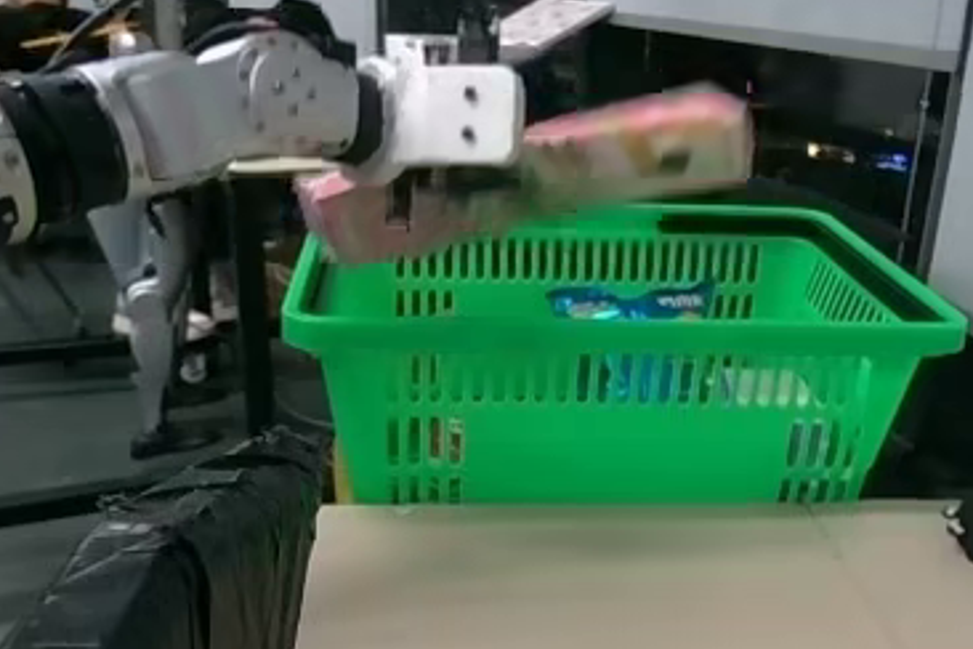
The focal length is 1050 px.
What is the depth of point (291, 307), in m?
0.57
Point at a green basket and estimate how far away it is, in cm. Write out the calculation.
Position in the image: (466, 392)
Endpoints: (317, 355), (937, 355)
Span in pixels = 937 - 317 = 620 px
True span ≈ 36.2 cm
Depth = focal length × true span / span in pixels = 1050 × 36.2 / 620 = 61.3 cm
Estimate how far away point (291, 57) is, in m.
0.46
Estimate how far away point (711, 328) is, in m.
0.61
